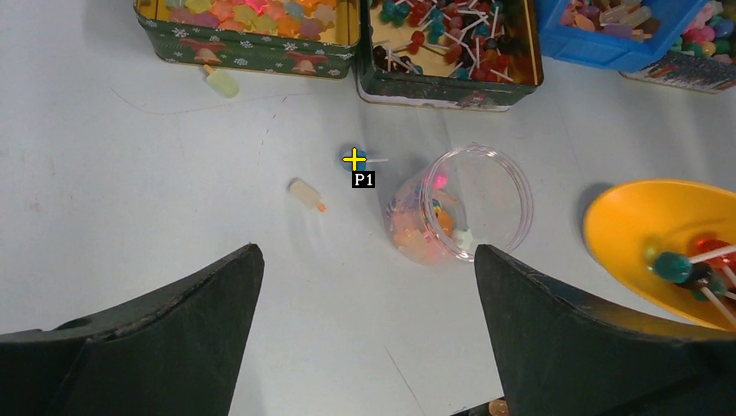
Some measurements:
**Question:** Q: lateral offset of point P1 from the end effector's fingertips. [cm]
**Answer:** Left by 1.1 centimetres

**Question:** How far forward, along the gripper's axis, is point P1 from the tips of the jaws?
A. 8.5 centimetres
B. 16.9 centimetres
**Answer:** B.

